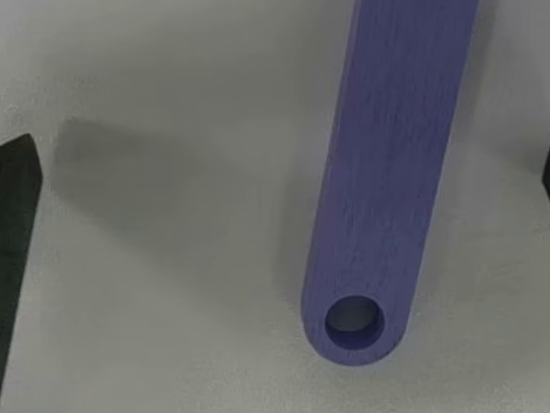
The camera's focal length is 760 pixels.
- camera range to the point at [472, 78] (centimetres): 13
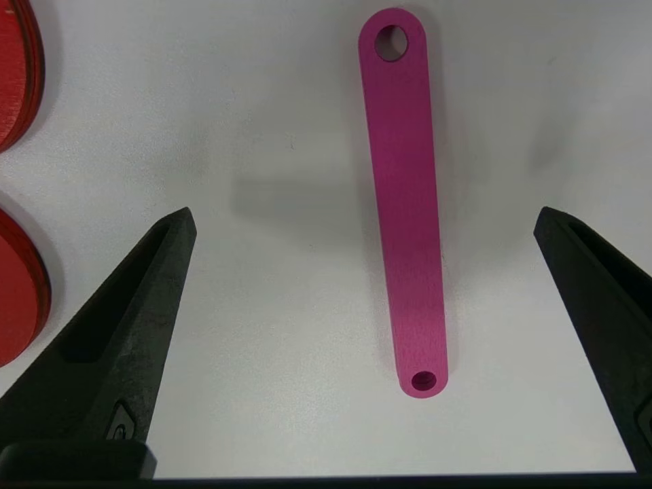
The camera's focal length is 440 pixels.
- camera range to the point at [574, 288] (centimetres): 10
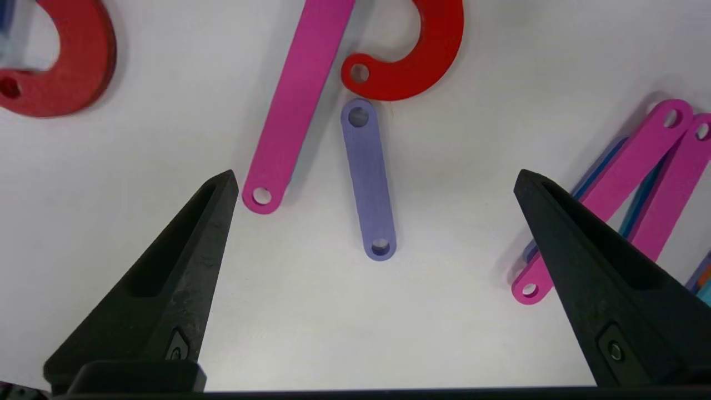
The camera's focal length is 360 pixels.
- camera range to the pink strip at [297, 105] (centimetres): 17
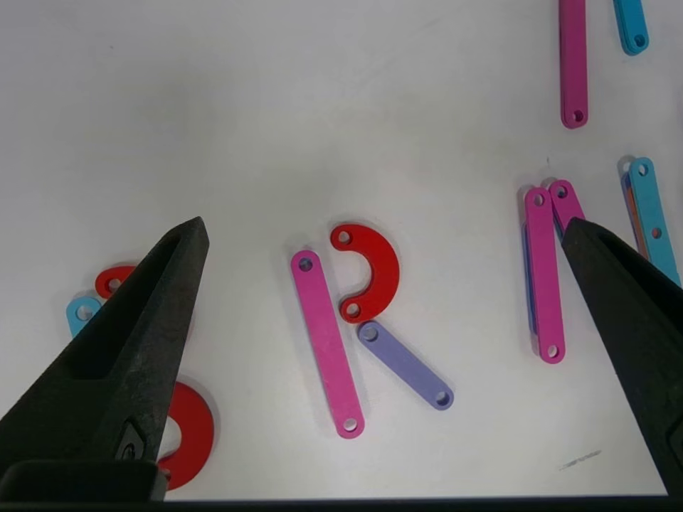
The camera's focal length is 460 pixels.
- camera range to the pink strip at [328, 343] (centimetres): 31
